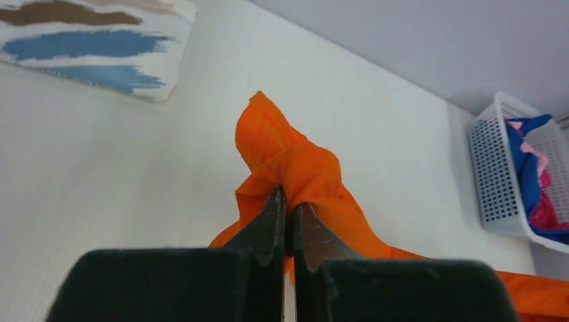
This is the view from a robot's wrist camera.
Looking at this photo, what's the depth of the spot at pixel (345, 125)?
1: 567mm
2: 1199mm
1: 567mm
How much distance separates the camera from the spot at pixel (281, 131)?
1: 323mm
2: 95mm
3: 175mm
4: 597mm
3: 175mm
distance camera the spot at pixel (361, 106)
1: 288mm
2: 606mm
2: 606mm
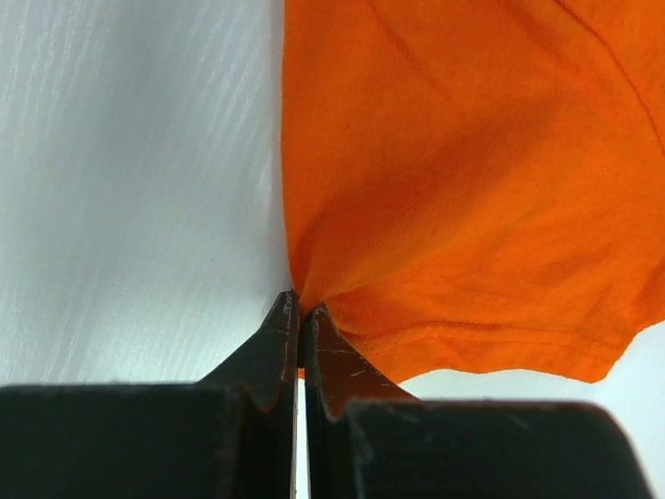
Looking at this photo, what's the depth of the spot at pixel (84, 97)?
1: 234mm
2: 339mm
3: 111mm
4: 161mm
3: 111mm
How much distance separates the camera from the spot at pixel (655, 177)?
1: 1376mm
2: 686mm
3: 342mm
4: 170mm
4: 170mm
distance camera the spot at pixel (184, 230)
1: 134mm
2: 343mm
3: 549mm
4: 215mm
1: 134mm
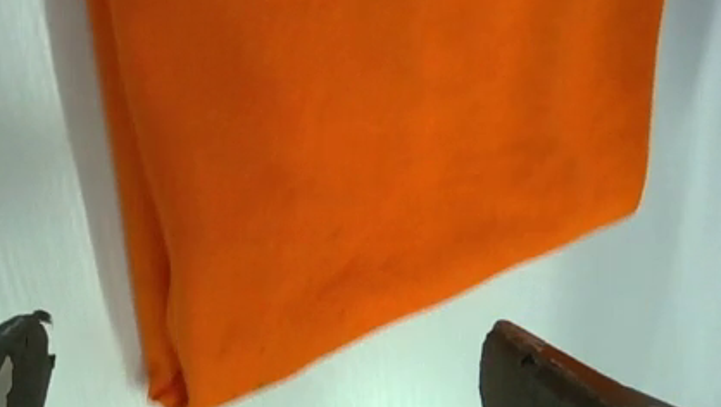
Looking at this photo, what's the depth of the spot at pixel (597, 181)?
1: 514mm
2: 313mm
2: 313mm
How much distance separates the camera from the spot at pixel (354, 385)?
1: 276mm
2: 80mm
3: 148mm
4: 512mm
1: 276mm
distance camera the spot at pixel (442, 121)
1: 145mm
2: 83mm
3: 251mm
3: 251mm
